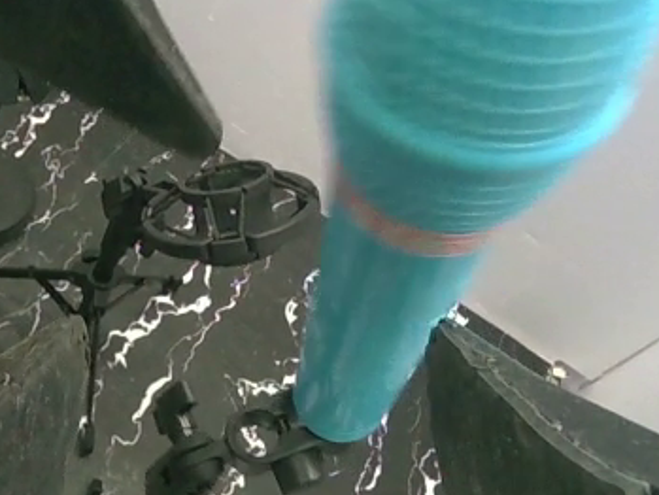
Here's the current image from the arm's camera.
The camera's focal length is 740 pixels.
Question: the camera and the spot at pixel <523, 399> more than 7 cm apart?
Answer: Yep

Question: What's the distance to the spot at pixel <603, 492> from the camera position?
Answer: 8 cm

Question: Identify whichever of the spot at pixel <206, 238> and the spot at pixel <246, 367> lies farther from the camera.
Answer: The spot at pixel <246, 367>

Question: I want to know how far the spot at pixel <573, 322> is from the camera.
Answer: 79 cm

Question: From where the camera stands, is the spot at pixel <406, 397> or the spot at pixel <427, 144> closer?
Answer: The spot at pixel <427, 144>

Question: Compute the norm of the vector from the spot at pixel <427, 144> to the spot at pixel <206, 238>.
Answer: 27 cm

